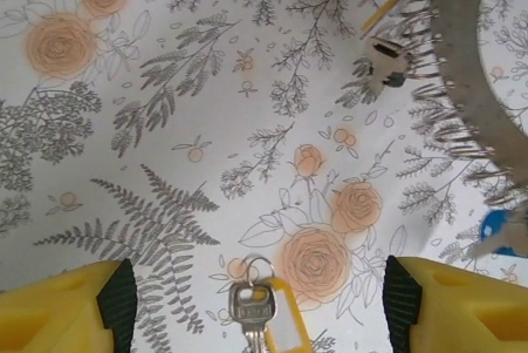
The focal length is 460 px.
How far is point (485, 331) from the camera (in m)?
0.063
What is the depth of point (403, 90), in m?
0.288
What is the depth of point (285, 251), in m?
0.254
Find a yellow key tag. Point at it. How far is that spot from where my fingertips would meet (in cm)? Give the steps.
Where the fingertips would meet: pixel (259, 279), depth ≈ 9.4 cm
Yellow key tag: pixel (287, 339), depth ≈ 24.0 cm
Forward = object depth - fingertip depth = 24.0 - 9.4 = 14.6 cm
Right of the fingertips ≈ 1.7 cm
Down from the fingertips ≈ 8.6 cm
Total distance = √(forward² + right² + down²) = √(14.6² + 1.7² + 8.6²) = 17.0 cm
